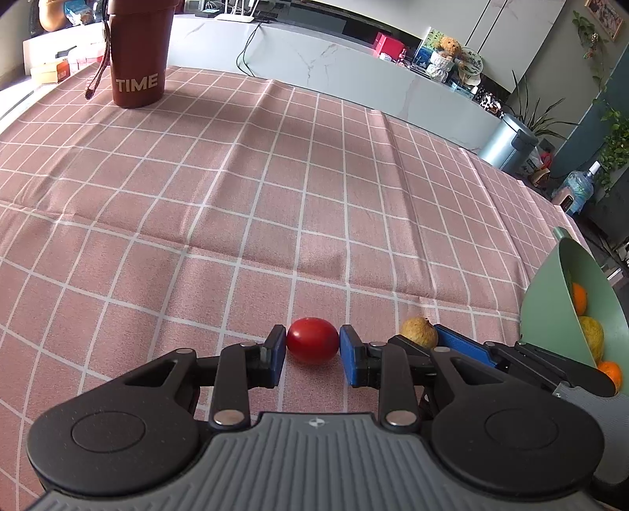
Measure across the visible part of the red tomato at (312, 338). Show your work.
Actual span ≈ 2.5 cm
Endpoints: (312, 317), (312, 364)
Span in the image = 364 - 317 = 47 px
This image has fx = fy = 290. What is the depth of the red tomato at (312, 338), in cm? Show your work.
Distance from the camera = focal length * actual span / span in the image = 290 * 2.5 / 47 = 15.4 cm
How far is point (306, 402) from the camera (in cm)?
15.1
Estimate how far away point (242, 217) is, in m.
0.21
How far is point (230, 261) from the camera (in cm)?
18.9
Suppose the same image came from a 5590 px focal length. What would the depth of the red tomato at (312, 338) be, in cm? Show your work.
Distance from the camera = focal length * actual span / span in the image = 5590 * 2.5 / 47 = 297.3 cm
